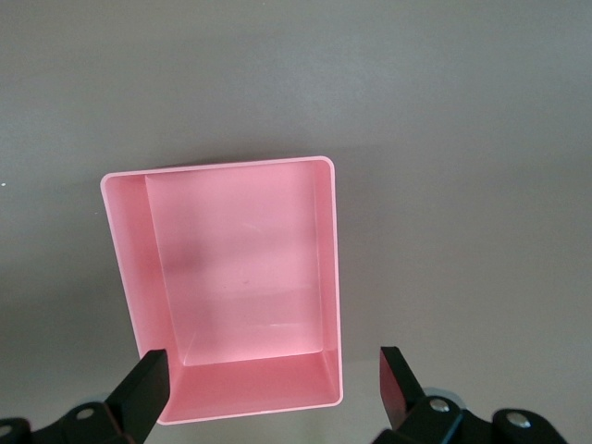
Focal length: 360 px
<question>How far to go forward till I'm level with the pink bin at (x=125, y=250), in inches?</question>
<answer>~9.5 in</answer>
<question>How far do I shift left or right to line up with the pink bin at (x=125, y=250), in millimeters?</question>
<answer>left by 182 mm</answer>
